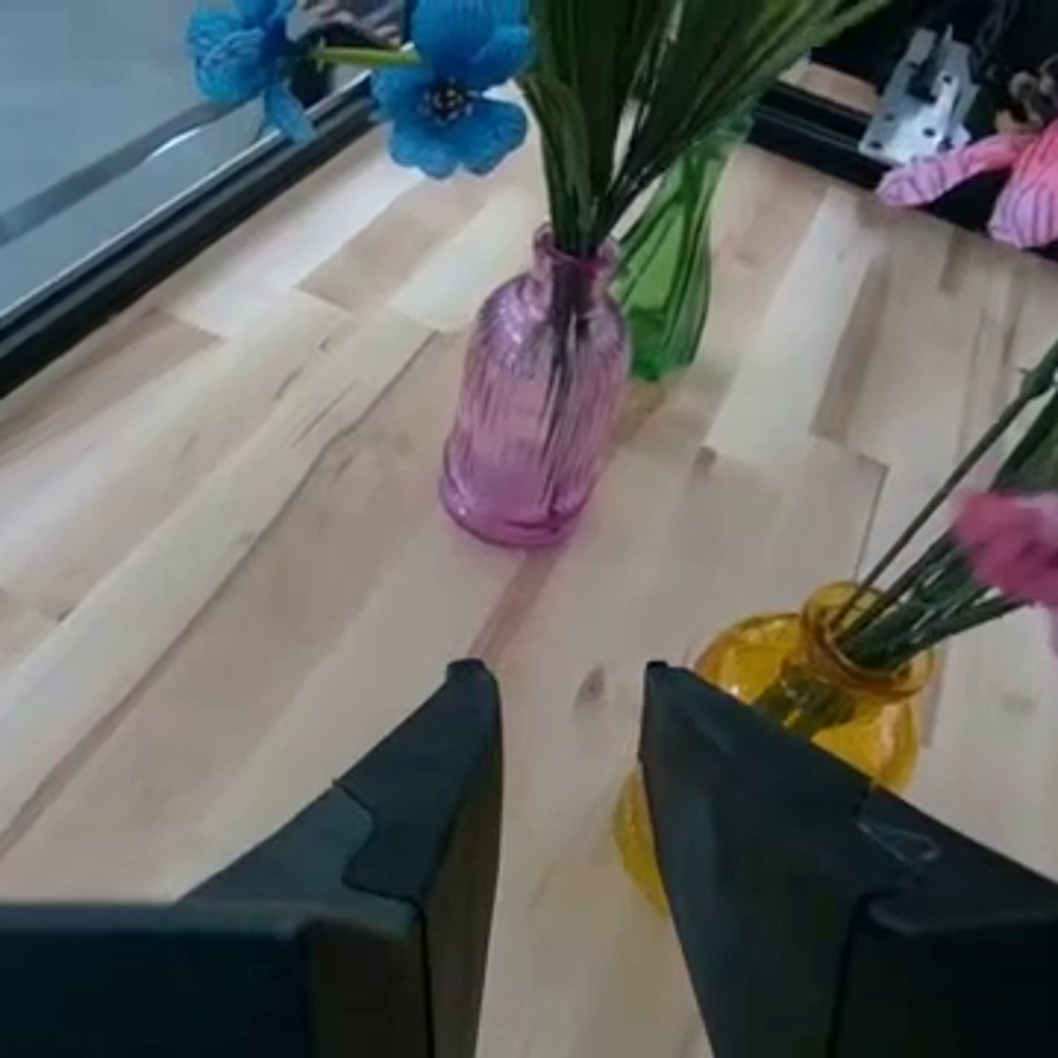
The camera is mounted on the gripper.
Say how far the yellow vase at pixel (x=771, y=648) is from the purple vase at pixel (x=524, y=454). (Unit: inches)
about 5.4 inches
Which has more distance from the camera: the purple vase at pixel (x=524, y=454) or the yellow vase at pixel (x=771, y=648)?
the purple vase
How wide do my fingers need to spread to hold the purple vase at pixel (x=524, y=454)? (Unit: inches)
about 2.3 inches
